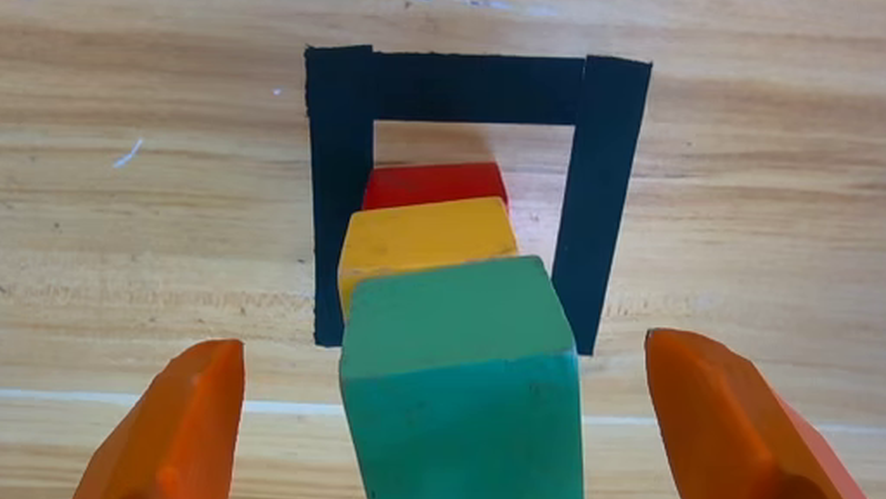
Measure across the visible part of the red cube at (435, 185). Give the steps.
Physical size ≈ 4.1 cm
Opposite edges: (366, 188), (501, 183)
Size in pixels = √((501 − 366)² + (188 − 183)²) = 135 px
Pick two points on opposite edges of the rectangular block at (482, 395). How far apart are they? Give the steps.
Physical size ≈ 3.9 cm
Opposite edges: (344, 402), (578, 391)
Size in pixels = √((578 − 344)² + (402 − 391)²) = 234 px
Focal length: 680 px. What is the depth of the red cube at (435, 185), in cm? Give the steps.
Depth = focal length × physical size ÷ size in pixels = 680 × 4.1 ÷ 135 = 20.7 cm
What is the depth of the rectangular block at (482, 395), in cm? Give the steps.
Depth = focal length × physical size ÷ size in pixels = 680 × 3.9 ÷ 234 = 11.3 cm
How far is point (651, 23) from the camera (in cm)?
19.4
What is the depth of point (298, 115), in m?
0.210
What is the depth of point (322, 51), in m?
0.201
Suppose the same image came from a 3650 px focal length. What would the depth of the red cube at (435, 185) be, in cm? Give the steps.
Depth = focal length × physical size ÷ size in pixels = 3650 × 4.1 ÷ 135 = 110.9 cm
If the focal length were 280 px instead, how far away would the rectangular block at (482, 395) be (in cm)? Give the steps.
Depth = focal length × physical size ÷ size in pixels = 280 × 3.9 ÷ 234 = 4.7 cm
